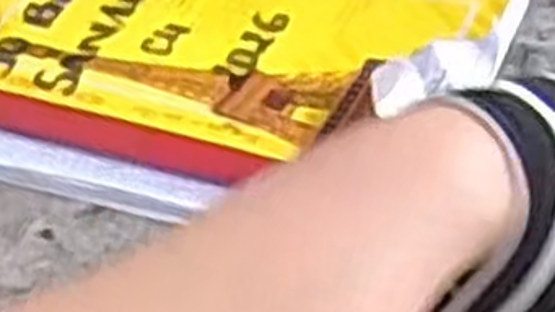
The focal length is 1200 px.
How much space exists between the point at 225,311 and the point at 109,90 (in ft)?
1.054

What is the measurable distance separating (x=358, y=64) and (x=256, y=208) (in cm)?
31.2

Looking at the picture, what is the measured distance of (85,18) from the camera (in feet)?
1.943

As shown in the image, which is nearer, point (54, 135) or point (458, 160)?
point (458, 160)

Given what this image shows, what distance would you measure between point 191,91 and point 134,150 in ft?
0.137

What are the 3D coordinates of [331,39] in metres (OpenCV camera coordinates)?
(0.025, -0.055, 0.571)

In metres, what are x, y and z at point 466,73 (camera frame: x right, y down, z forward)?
(0.084, -0.037, 0.544)

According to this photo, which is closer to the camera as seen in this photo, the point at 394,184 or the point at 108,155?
the point at 394,184

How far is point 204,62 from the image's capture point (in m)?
0.562

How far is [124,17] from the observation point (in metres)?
0.592

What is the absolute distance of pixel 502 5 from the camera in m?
0.567

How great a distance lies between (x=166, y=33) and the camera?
57.9 centimetres

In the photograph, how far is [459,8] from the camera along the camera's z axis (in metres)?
0.582

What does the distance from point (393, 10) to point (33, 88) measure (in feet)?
0.584

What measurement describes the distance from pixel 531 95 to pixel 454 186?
0.101 ft

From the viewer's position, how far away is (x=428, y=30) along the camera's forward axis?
580mm

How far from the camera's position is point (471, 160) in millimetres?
257

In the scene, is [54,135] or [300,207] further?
[54,135]

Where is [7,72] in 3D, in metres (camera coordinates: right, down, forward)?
(-0.127, -0.040, 0.557)

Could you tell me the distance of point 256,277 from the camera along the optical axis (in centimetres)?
23.9

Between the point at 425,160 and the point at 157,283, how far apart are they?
6.3 cm
